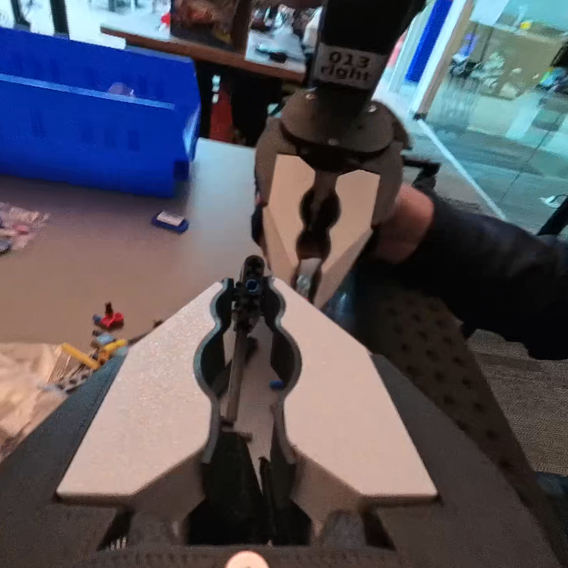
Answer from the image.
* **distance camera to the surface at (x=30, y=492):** 0.056 m
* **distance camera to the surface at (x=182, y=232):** 0.389 m
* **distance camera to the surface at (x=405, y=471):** 0.066 m
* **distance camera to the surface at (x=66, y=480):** 0.058 m
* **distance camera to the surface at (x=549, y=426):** 1.281 m
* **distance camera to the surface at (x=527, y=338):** 0.393 m
